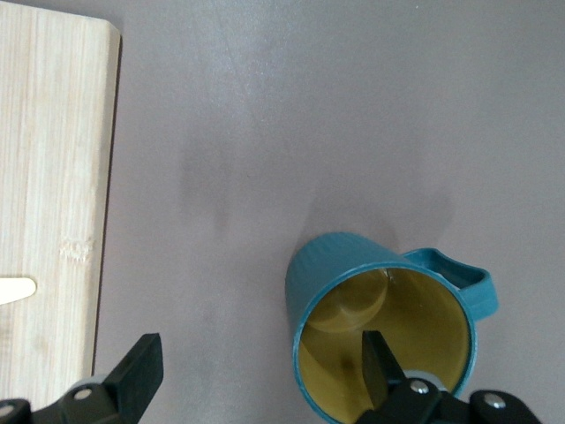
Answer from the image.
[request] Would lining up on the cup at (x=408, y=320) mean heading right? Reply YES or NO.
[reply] YES
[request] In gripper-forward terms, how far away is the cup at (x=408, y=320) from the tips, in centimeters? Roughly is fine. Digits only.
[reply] 5
